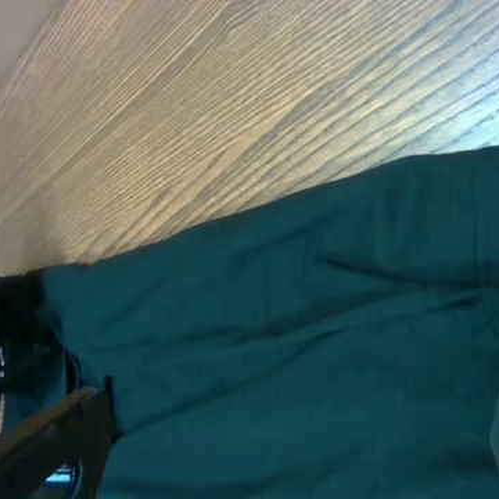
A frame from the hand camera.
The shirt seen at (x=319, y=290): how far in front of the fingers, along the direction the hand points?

18.7 cm.

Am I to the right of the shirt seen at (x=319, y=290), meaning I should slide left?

No.

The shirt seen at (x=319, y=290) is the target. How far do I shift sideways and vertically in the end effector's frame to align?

1.1 cm right / 7.8 cm down.

